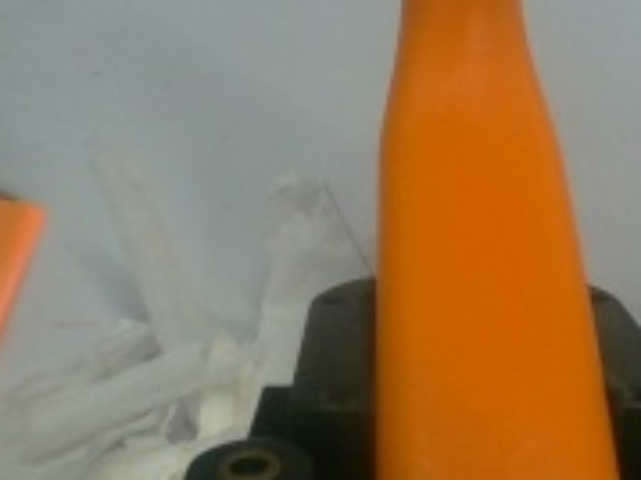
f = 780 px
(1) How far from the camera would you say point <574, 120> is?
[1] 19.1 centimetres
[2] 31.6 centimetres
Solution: [1]
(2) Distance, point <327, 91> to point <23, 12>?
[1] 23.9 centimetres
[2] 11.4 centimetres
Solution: [2]
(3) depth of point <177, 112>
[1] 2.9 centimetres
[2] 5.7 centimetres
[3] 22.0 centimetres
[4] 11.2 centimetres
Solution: [3]
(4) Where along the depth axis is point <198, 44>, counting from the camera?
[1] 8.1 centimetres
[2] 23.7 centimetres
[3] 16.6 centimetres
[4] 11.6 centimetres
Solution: [2]
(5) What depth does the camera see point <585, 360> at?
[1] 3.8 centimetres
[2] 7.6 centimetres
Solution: [2]
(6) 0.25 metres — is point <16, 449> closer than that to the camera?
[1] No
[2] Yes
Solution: [2]
